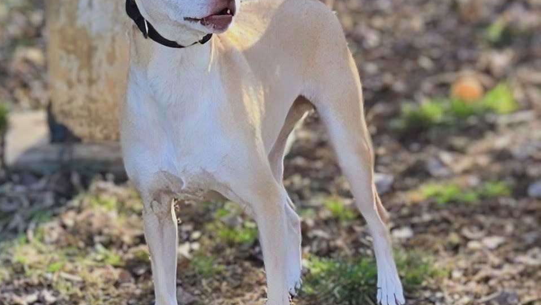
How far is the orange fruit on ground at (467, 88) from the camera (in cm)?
702.0
